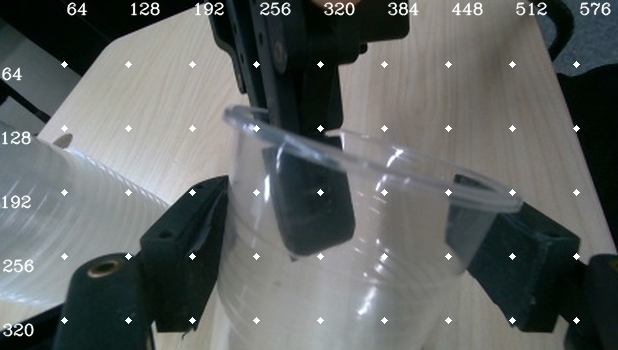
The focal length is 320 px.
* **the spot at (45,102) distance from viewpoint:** 147.1 cm.
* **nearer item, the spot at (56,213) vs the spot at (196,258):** The spot at (196,258).
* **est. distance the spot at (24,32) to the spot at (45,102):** 50.2 cm.
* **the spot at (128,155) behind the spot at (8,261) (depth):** 20.1 cm.
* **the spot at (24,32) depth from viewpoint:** 107.1 cm.
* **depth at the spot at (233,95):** 30.4 cm.
